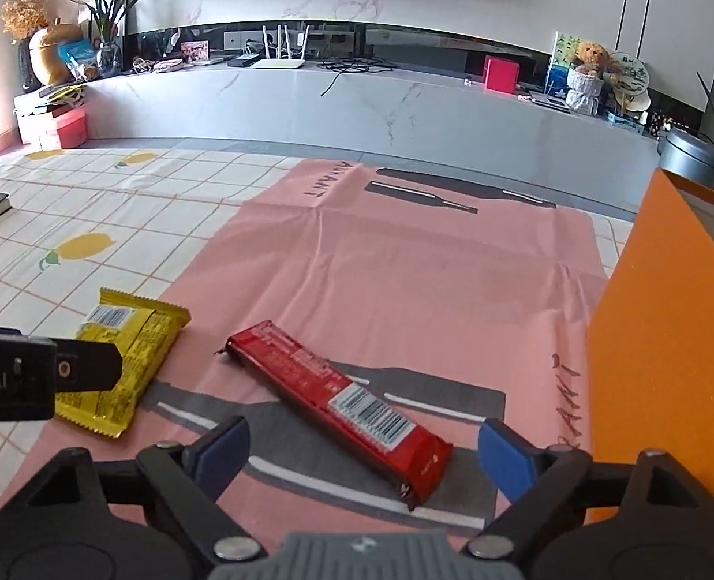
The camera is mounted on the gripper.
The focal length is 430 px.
closer to viewer the orange box at 695,365 vs the red snack bar at 340,403 ... the orange box
the point at 686,183 camera range ... 176mm
the point at 120,448 or the point at 624,39 in front ... the point at 120,448
greater camera distance (the point at 270,485, the point at 672,416) ... the point at 270,485
